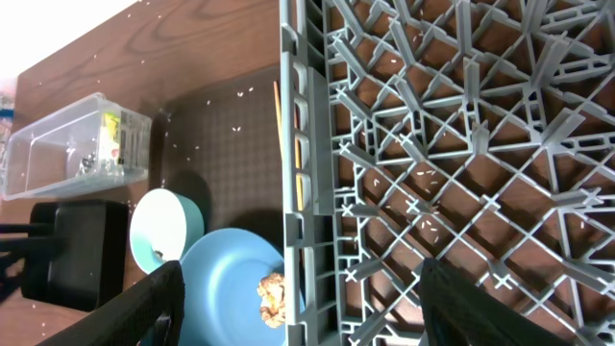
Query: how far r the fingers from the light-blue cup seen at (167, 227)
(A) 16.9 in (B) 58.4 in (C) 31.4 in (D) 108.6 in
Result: (A)
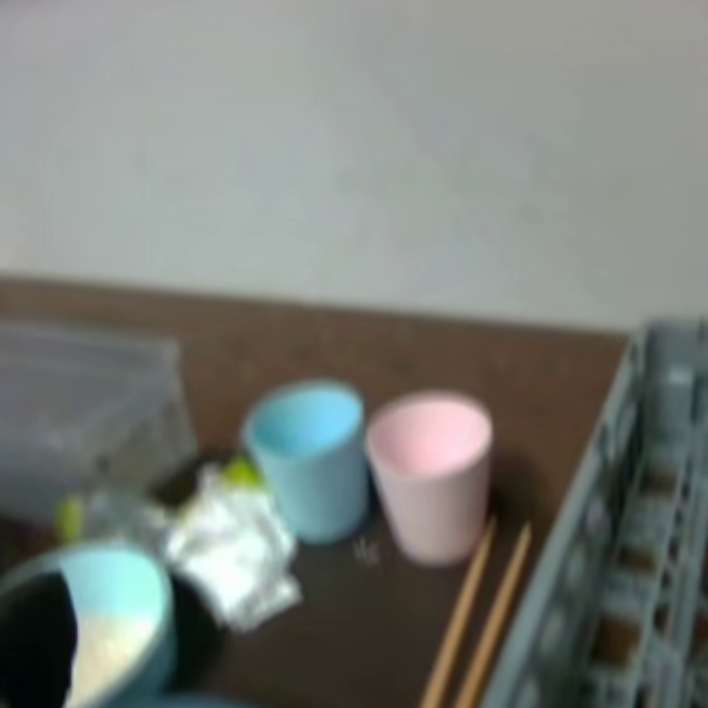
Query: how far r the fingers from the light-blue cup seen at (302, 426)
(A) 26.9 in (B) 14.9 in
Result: (B)
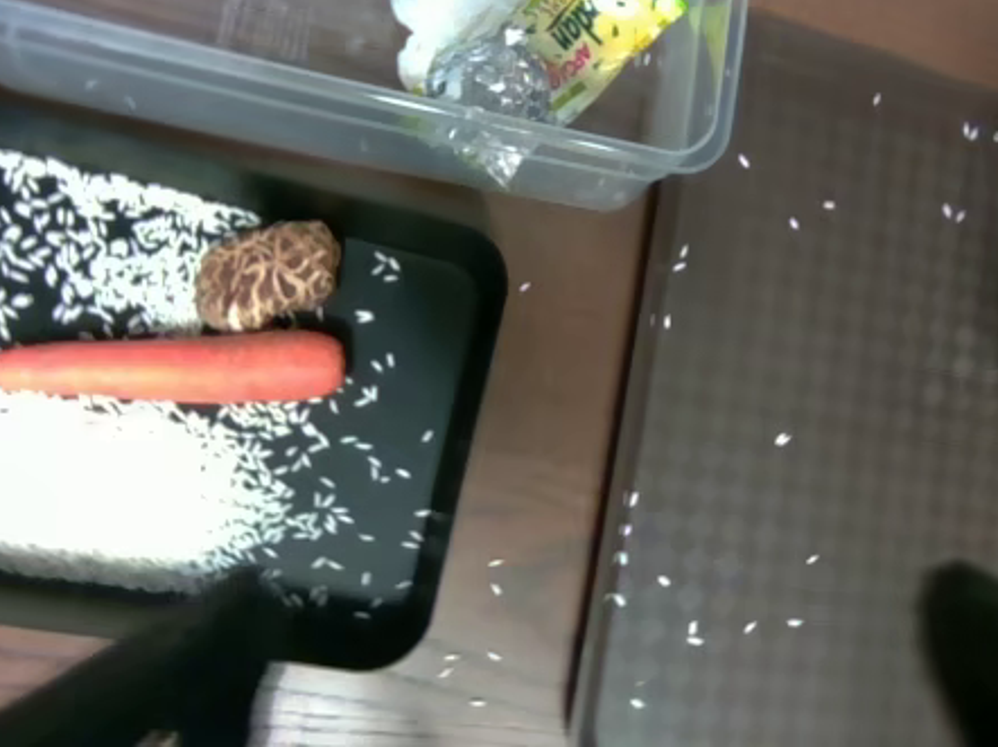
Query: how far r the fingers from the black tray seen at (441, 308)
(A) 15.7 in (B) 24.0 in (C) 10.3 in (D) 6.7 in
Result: (C)
